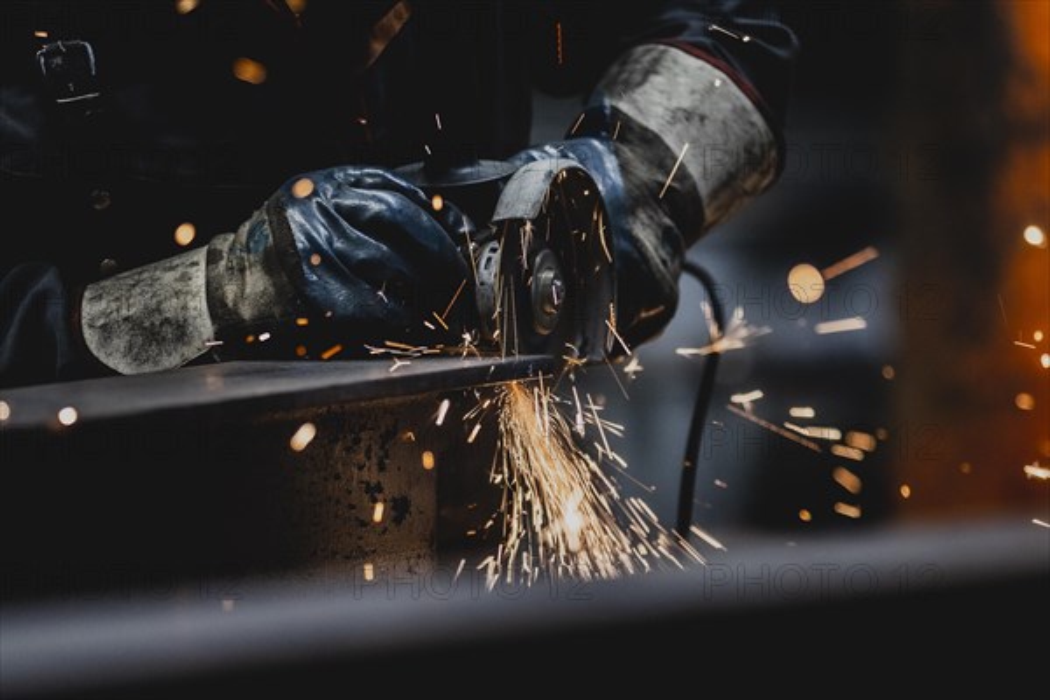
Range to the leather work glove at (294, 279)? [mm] 978mm
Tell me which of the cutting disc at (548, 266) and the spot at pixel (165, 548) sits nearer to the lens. the spot at pixel (165, 548)
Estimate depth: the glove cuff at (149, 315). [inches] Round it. 40in
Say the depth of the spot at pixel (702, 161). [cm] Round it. 133cm
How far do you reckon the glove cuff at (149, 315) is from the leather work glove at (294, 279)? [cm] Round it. 11cm
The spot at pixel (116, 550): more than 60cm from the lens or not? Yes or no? yes
